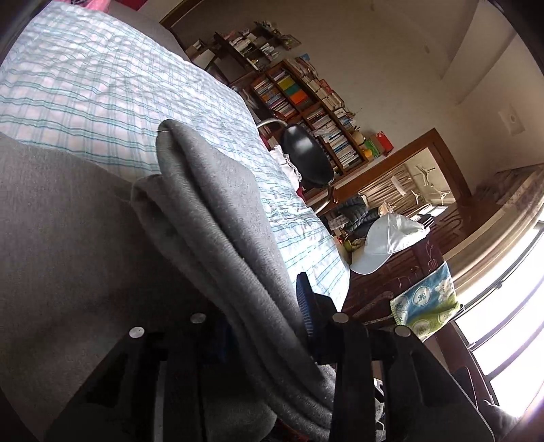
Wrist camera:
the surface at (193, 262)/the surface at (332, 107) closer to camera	surface at (193, 262)
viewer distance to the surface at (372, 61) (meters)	1.75
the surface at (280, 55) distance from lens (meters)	2.19
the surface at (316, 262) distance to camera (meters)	0.48
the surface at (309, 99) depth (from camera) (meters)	2.04
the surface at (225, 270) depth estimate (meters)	0.08
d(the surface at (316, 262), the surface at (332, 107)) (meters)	2.00
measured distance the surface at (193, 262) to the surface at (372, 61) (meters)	2.93
